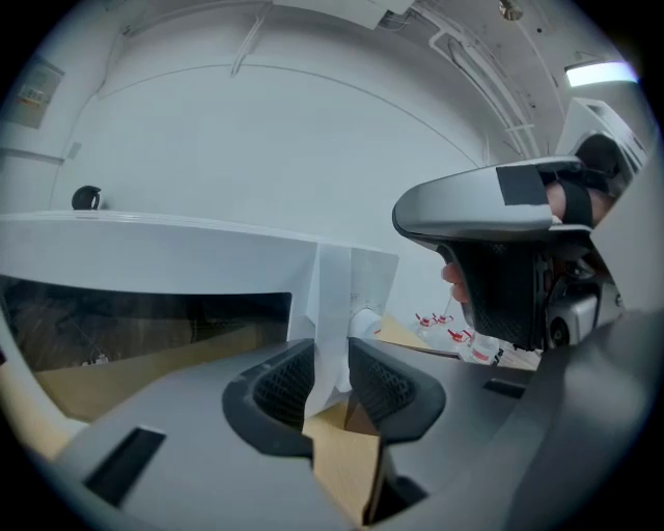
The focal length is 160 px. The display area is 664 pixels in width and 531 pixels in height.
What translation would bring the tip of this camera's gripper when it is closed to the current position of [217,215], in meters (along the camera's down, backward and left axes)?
(-0.346, -0.709, 0.721)

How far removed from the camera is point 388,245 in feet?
3.819

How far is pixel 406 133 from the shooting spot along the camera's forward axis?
3.374 ft

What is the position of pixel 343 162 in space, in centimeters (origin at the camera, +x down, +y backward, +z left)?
(-68.0, -95.9, -7.1)

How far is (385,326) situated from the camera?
1.767ft

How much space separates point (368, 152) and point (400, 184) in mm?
343

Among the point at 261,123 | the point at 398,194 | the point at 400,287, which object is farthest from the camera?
the point at 400,287

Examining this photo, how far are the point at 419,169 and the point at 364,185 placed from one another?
1.875 feet

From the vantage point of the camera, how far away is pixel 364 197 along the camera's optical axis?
1045mm

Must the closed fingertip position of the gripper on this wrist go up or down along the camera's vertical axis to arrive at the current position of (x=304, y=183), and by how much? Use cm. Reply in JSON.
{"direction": "up", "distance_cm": 55.6}

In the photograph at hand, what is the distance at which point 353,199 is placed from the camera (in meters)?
1.026

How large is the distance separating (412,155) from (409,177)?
21.8cm

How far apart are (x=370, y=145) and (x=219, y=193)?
1078 mm

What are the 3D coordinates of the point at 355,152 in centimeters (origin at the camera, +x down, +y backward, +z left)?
(-76.8, -96.5, -15.2)

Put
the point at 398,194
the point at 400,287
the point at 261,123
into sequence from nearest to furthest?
the point at 261,123 → the point at 398,194 → the point at 400,287

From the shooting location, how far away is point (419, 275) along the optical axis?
1.311 meters

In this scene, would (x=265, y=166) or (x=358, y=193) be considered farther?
(x=358, y=193)

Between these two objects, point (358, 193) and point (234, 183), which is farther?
point (358, 193)

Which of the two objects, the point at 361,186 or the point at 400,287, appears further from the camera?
the point at 400,287

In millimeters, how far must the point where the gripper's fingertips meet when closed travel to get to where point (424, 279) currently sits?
1494

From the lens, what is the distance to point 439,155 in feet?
3.771

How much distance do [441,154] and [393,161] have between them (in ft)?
2.082

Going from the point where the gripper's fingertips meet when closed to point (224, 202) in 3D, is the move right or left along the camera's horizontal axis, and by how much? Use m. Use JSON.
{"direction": "left", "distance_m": 0.672}

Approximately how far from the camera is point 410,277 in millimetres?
1283

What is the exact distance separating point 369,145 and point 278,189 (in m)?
0.729

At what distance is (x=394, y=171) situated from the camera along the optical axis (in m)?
1.066

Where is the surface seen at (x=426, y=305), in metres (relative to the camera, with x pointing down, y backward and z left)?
(0.430, -1.420, -0.938)
